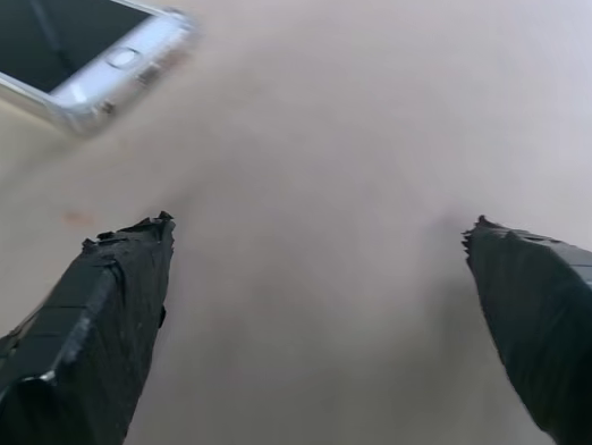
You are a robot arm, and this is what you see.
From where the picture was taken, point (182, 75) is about 152 millimeters away.
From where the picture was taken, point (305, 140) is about 132 millimeters away.
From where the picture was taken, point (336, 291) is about 105 millimeters away.
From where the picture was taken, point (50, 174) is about 129 millimeters away.
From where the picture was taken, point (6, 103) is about 148 millimeters away.
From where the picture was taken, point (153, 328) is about 83 millimeters away.
